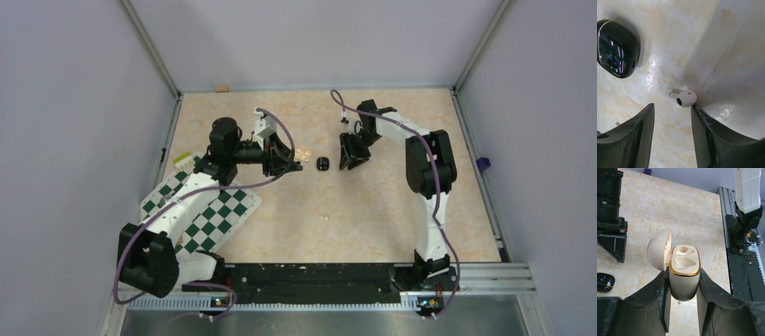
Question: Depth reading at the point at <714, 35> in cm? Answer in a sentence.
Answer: Its depth is about 10.0cm.

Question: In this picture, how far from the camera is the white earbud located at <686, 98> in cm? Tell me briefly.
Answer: Approximately 13.6cm.

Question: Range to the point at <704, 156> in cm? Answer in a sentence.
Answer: That's 8.3cm.

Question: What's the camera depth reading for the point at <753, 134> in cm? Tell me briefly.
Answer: Somewhere near 13.4cm.

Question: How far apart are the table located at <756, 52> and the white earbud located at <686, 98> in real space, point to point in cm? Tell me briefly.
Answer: 6.8cm or so.

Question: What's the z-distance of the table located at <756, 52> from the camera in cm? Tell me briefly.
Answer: Estimated at 9.3cm.

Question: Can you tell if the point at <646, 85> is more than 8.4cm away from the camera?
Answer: yes

